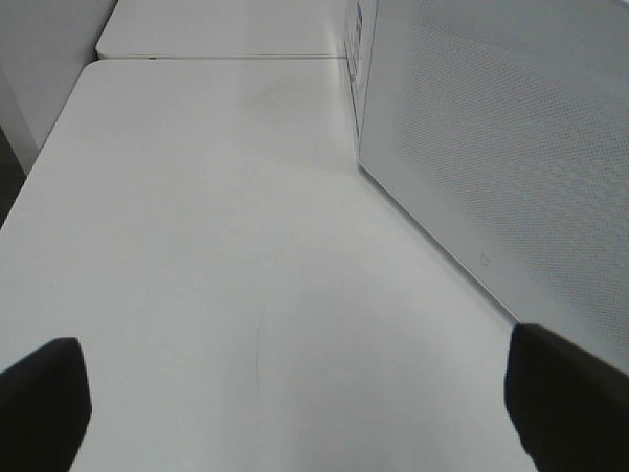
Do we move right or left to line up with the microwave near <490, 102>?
Right.
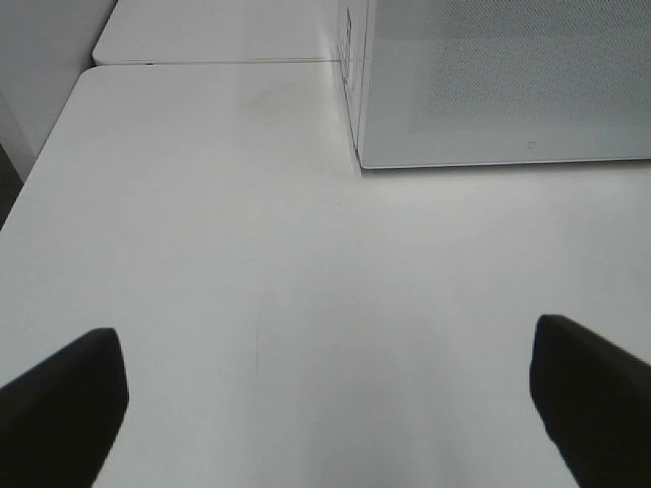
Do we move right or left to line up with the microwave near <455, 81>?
Right.
